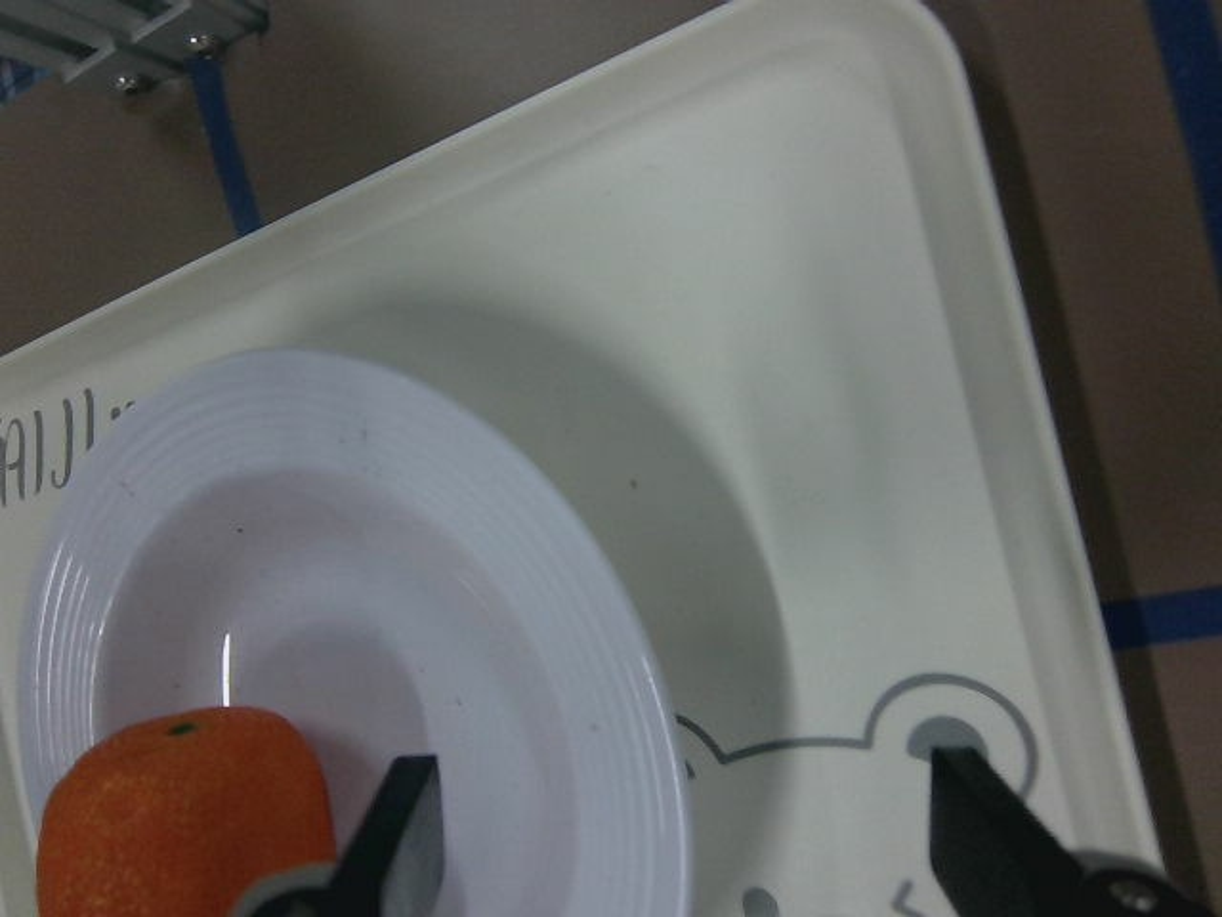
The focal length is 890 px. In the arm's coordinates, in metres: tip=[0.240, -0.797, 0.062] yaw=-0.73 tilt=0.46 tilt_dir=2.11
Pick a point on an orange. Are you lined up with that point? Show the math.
Orange: pixel (197, 803)
Spot straight below the gripper: (766, 703)
Gap right in the image ≈ -0.125 m
Gap up in the image ≈ -0.021 m
Image right, in the arm's axes = (cos(yaw), sin(yaw)) = (cos(-0.73), sin(-0.73)) = (0.745, -0.667)
Image up, in the arm's axes = (-sin(yaw), cos(yaw)) = (0.667, 0.745)
Move = gap right × image right + gap up × image up = -0.125 × (0.745, -0.667) + (-0.021) × (0.667, 0.745) = (-0.107, 0.068) m
Goal = tip + move = (0.240, -0.797) + (-0.107, 0.068) = (0.133, -0.729) m
Distance to move = √((-0.107)² + 0.068²) = 0.127 m
Lined up (within 0.02 m)? 0.127 ≥ 0.02, so no
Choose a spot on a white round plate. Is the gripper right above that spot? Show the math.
White round plate: pixel (298, 535)
Spot straight below the gripper: (766, 703)
Gap right in the image ≈ -0.134 m
Gap up in the image ≈ 0.040 m
Image right, in the arm's axes = (cos(yaw), sin(yaw)) = (cos(-0.73), sin(-0.73)) = (0.745, -0.667)
Image up, in the arm's axes = (-sin(yaw), cos(yaw)) = (0.667, 0.745)
Move = gap right × image right + gap up × image up = -0.134 × (0.745, -0.667) + 0.040 × (0.667, 0.745) = (-0.073, 0.119) m
Goal = tip + move = (0.240, -0.797) + (-0.073, 0.119) = (0.167, -0.678) m
Distance to move = √((-0.073)² + 0.119²) = 0.140 m
Lined up (within 0.02 m)? 0.140 ≥ 0.02, so no
